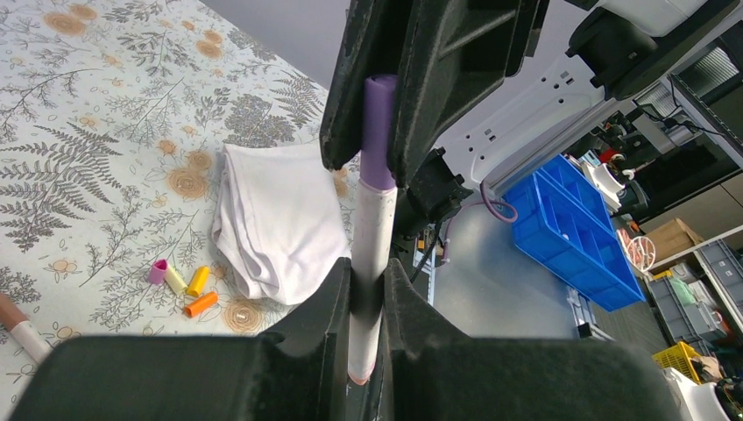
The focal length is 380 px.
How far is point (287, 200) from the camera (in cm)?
47.7
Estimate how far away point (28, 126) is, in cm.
37.5
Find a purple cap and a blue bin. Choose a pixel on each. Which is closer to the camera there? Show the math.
Purple cap: at (380, 83), depth ≈ 9.6 cm
Blue bin: at (563, 249), depth ≈ 77.8 cm
Comparison: 9.6 < 77.8
Closer to the camera: purple cap
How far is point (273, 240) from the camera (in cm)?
44.5
